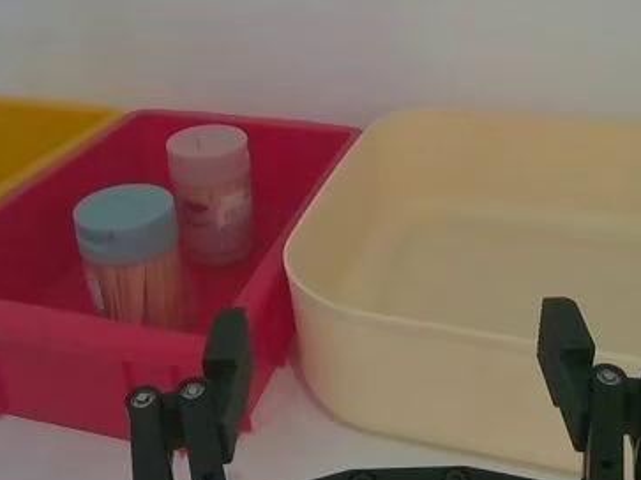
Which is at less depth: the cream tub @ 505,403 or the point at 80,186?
cream tub @ 505,403
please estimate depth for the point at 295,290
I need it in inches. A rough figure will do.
13
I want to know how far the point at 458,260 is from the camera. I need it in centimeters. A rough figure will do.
45
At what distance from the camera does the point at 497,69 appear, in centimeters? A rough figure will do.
48
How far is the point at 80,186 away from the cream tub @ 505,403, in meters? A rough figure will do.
0.30
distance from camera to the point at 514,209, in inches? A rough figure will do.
19
